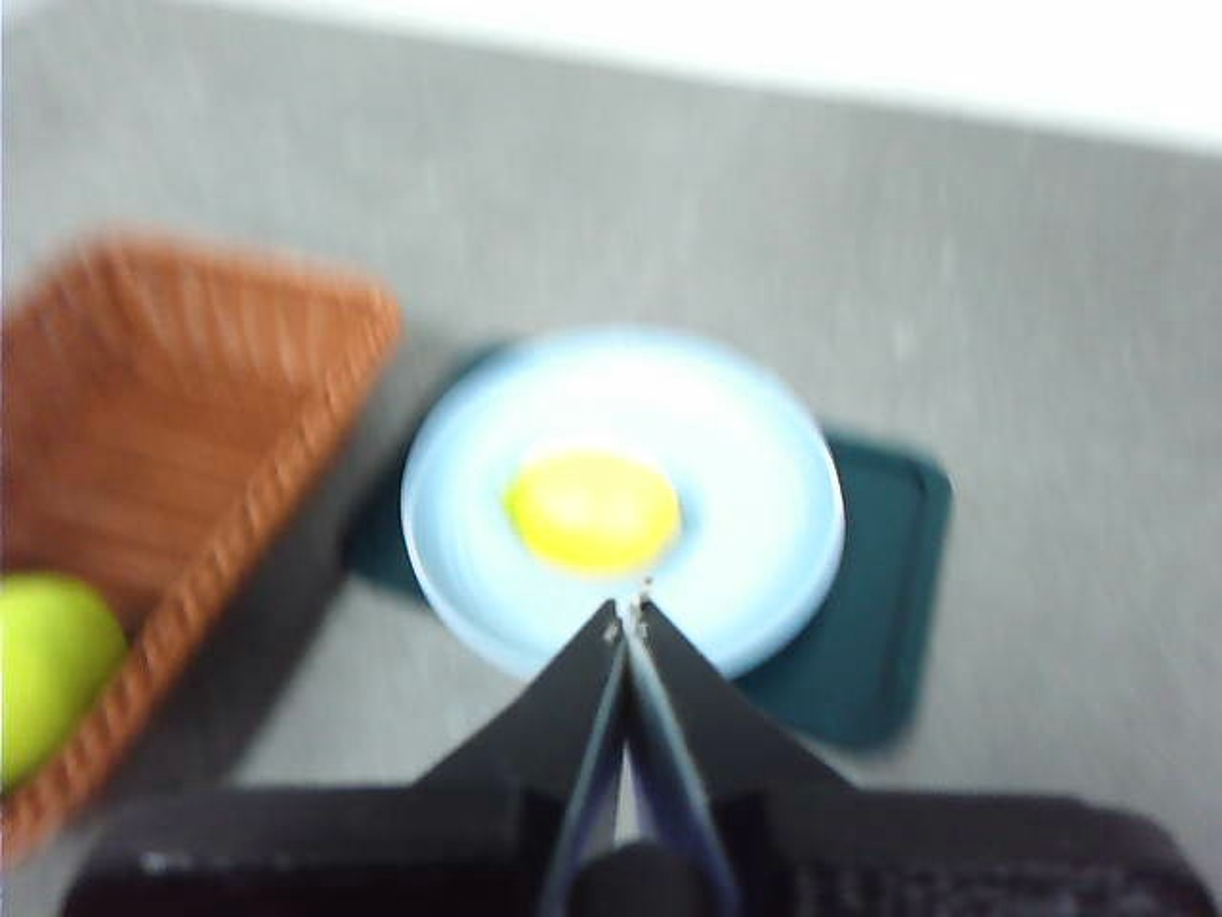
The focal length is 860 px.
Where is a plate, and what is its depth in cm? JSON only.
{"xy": [669, 400], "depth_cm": 44.2}
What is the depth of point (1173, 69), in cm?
59.6
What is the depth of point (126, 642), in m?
0.33
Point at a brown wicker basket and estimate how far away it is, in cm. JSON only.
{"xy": [188, 383], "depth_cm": 45.4}
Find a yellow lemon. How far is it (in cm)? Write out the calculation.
Location: (592, 511)
Edges: (508, 511), (678, 511)
Span in the image = 678 - 508 = 170 px
True span ≈ 7.1 cm
Distance from the camera = focal length × true span / span in the image = 860 × 7.1 / 170 = 35.9 cm
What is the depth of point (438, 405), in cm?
45.8
